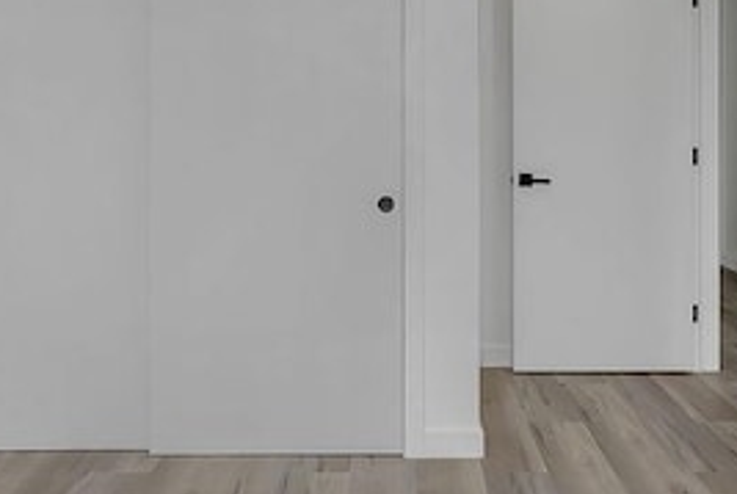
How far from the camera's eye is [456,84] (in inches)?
131

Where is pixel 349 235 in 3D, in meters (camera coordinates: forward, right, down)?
(3.42, -0.07, -0.05)

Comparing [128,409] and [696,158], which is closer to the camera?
[128,409]

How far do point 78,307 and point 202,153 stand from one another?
73 cm

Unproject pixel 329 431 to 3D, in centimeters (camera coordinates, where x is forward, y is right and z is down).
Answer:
(352, -13, 64)

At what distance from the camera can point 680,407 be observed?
402cm

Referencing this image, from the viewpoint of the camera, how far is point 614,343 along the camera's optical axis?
4.48m

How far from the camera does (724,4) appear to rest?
268 inches

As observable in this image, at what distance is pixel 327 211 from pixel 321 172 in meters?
0.14

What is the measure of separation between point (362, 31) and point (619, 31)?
5.12ft

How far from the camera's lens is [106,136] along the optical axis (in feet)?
11.4

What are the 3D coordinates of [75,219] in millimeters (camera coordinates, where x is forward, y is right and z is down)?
(3517, -1054, -109)

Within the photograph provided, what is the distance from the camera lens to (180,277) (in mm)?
3457

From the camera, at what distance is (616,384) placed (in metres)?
4.35

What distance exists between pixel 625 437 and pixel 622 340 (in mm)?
898

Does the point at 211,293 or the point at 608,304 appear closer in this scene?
the point at 211,293

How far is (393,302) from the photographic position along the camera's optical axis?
3.46 meters

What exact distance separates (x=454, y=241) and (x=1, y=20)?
181 centimetres

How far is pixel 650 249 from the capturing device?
4.42 meters

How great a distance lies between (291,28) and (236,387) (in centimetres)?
129
